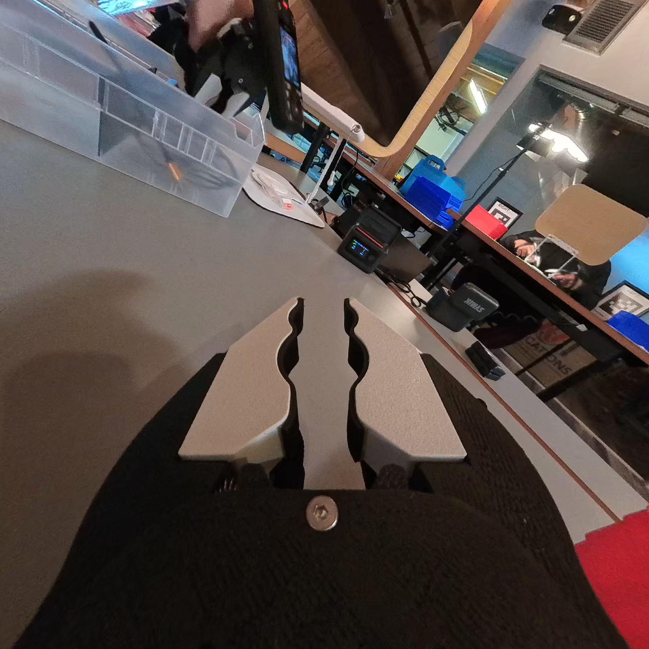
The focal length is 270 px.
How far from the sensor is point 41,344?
0.139 m

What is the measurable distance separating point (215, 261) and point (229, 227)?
0.086 metres

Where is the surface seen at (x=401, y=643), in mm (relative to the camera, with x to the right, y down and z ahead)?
(10, 43, 37)

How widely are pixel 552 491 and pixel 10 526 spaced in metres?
0.433

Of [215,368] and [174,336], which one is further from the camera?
[174,336]

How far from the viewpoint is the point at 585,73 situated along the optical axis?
2.691 metres

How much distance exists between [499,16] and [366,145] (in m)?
3.111

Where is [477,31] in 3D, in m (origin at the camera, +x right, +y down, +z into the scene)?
(1.210, -2.322, 2.159)

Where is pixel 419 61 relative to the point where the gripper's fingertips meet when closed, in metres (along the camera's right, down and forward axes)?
(0.146, -0.392, 0.265)

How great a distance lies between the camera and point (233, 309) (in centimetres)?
23.5

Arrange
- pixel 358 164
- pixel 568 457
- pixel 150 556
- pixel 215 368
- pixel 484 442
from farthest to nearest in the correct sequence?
pixel 358 164, pixel 568 457, pixel 215 368, pixel 484 442, pixel 150 556

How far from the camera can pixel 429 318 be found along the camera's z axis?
0.494 m

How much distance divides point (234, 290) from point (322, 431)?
148mm

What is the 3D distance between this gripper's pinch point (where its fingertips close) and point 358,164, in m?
2.101

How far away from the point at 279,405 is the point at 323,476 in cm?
12.0

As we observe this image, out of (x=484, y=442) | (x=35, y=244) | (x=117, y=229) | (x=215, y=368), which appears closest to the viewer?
(x=484, y=442)

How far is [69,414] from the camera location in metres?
0.126

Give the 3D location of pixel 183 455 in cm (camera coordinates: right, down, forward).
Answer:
(-3.3, 3.1, 6.4)

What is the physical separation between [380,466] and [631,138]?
1.659m

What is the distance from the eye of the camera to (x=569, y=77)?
276.4 centimetres

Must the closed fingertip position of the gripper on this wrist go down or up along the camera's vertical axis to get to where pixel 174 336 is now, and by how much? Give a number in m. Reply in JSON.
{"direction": "down", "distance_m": 0.022}

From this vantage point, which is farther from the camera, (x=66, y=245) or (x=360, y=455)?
(x=66, y=245)

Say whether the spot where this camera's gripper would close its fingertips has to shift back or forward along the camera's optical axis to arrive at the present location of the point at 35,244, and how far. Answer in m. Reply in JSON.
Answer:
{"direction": "forward", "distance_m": 0.025}

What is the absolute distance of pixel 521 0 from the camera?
9.574 feet

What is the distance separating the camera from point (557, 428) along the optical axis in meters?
0.452

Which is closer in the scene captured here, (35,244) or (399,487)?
(399,487)

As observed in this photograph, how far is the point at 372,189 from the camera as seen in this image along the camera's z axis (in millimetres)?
1989
